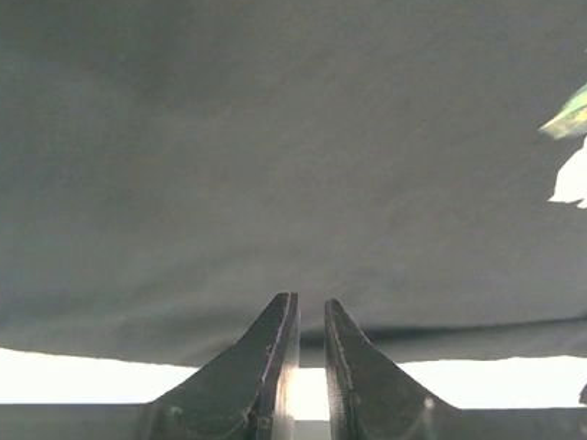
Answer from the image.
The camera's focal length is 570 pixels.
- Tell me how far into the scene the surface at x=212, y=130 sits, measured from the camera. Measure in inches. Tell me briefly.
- About 7.3in.
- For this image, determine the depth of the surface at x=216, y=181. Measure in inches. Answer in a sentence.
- It's about 7.9in away.
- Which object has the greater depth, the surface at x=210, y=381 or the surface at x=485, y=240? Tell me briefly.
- The surface at x=485, y=240, I'd say.
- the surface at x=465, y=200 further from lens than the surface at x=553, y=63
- yes
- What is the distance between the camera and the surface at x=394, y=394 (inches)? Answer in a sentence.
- I'd say 3.2in.
